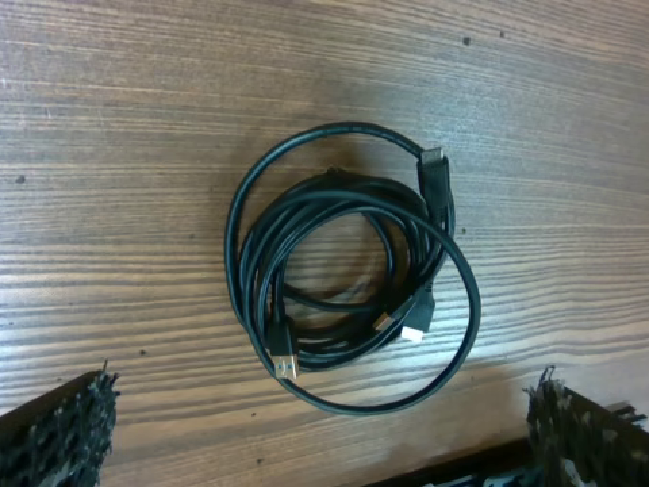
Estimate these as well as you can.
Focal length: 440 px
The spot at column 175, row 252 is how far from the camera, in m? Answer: 0.234 m
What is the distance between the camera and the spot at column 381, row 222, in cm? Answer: 27.2 cm
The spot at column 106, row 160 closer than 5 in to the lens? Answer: no
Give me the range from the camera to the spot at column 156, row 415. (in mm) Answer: 267 mm
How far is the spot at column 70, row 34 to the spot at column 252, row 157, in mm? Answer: 93 mm
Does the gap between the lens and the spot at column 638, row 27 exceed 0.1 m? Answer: yes
